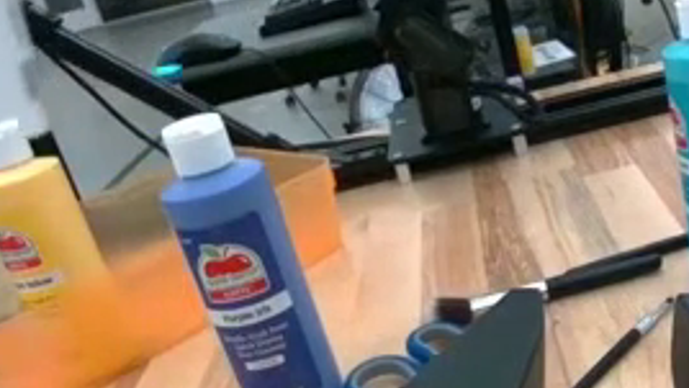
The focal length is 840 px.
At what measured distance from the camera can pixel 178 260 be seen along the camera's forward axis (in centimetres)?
57.4

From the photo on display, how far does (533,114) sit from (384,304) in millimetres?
288

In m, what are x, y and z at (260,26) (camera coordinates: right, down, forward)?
(-0.124, -0.262, 1.368)

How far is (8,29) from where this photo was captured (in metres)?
0.570

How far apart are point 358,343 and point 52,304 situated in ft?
0.587

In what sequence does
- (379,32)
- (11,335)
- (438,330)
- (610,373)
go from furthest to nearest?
(379,32) > (11,335) > (438,330) > (610,373)

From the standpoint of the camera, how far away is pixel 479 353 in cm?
8.3

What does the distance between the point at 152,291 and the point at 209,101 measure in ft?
2.359

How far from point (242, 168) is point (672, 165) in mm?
351

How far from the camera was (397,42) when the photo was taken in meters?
0.732

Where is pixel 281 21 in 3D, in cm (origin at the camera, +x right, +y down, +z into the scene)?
(-9.3, -27.0, 135.8)

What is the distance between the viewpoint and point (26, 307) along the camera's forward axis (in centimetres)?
55.4

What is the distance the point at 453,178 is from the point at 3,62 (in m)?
0.344

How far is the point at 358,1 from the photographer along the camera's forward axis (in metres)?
1.331

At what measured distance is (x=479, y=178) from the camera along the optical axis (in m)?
0.705

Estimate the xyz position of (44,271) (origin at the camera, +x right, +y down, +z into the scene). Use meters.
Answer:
(-0.170, 0.045, 0.537)

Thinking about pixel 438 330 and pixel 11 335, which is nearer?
pixel 438 330

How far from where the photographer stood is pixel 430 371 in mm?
80

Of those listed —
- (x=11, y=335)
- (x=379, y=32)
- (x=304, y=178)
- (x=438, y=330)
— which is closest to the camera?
(x=438, y=330)

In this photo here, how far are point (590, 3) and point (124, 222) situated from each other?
119.5 centimetres

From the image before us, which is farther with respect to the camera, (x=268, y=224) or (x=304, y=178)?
(x=304, y=178)

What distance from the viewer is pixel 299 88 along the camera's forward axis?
1297mm

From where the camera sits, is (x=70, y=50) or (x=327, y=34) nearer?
(x=70, y=50)
